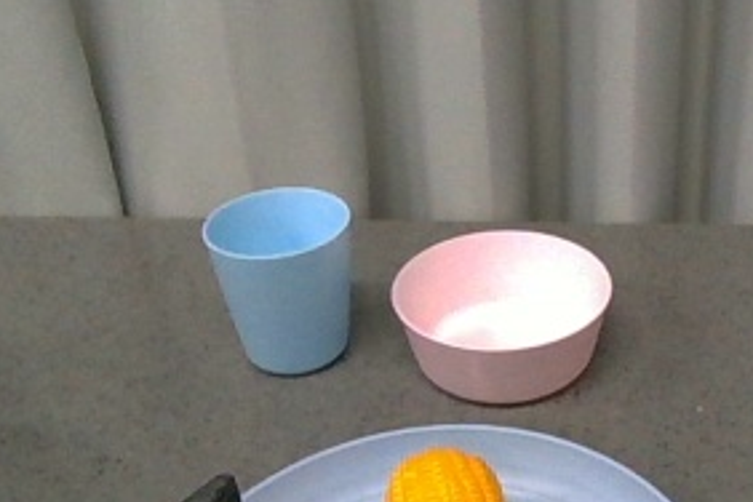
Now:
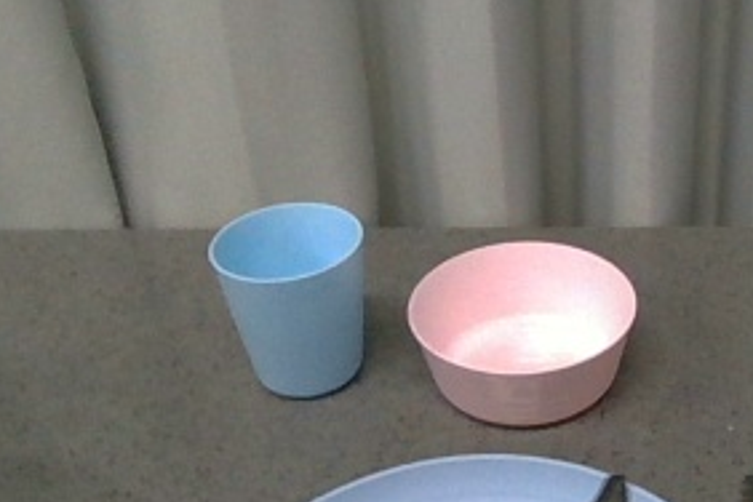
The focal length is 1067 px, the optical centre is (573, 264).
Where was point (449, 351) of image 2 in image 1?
[431, 330]
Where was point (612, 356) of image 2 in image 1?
[587, 339]
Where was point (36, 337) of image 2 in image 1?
[34, 316]
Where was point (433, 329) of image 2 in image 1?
[416, 310]
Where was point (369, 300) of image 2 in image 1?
[357, 285]
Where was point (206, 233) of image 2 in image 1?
[201, 218]
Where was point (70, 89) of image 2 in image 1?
[74, 80]
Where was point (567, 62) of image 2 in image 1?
[553, 63]
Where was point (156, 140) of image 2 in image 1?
[155, 131]
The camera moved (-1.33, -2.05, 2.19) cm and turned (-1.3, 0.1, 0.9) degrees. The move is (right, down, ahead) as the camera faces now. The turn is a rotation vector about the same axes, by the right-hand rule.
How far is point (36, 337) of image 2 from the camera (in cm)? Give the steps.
Match in image 1: (34, 316)
Lens distortion: small
With the camera's turn undone = (34, 316) rotated by (1.3, -0.1, -0.9) degrees = (33, 300)
Disparity in y = 300 - 337 = -37 px
Pixels from centre = 300 - 264 = 36 px
Depth = (focal length * move down - pixels from centre * move ahead) / disparity = (1067 * (-2.05) - 36 * 2.19) / (-37) = (-2187.35 - 78.84) / (-37) = -2266.19 / (-37) = 61.2 cm
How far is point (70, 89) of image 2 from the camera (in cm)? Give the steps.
Match in image 1: (74, 80)
Lens distortion: small
With the camera's turn undone = (74, 80) rotated by (1.3, -0.1, -0.9) degrees = (67, 63)
Disparity in y = 63 - 89 = -26 px
Pixels from centre = 63 - 264 = -201 px
Depth = (focal length * move down - pixels from centre * move ahead) / disparity = (1067 * (-2.05) - (-201) * 2.19) / (-26) = (-2187.35 - (-440.19)) / (-26) = -1747.16 / (-26) = 67.2 cm
